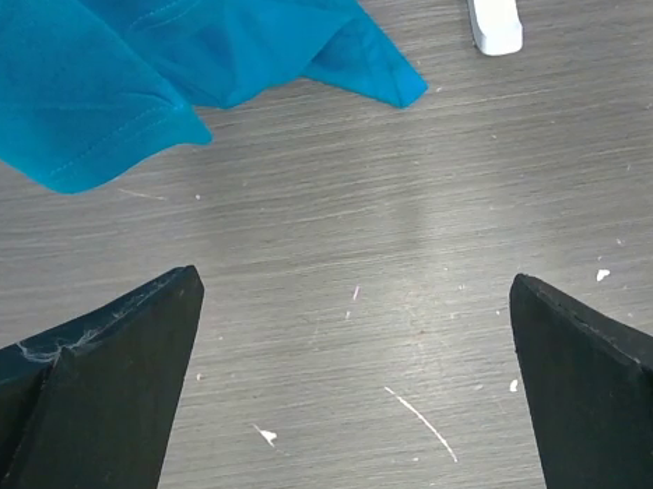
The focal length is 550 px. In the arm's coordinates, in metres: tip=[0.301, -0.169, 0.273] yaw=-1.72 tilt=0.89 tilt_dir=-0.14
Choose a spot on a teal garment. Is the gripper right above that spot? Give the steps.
Teal garment: pixel (83, 23)
Where the gripper would land: (361, 244)
Offset right in the image ≈ -0.070 m
Offset up in the image ≈ 0.066 m
Image right, in the arm's axes = (cos(yaw), sin(yaw)) = (cos(-1.72), sin(-1.72)) = (-0.149, -0.989)
Image up, in the arm's axes = (-sin(yaw), cos(yaw)) = (0.989, -0.149)
Move = offset right × image right + offset up × image up = -0.070 × (-0.149, -0.989) + 0.066 × (0.989, -0.149) = (0.076, 0.059) m
Goal = tip + move = (0.301, -0.169) + (0.076, 0.059) = (0.377, -0.110) m
Distance to move = √(0.076² + 0.059²) = 0.096 m
Lined up (within 0.02 m)? 0.096 ≥ 0.02, so no
